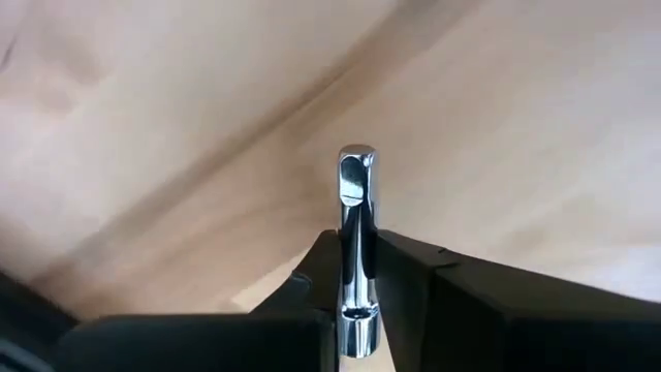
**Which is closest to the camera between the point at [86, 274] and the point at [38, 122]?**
The point at [38, 122].

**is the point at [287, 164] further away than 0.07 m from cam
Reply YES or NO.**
YES.

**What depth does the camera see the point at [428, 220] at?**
0.127 m.

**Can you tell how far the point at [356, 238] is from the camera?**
0.096 m.

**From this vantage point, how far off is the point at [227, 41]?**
0.098 m.

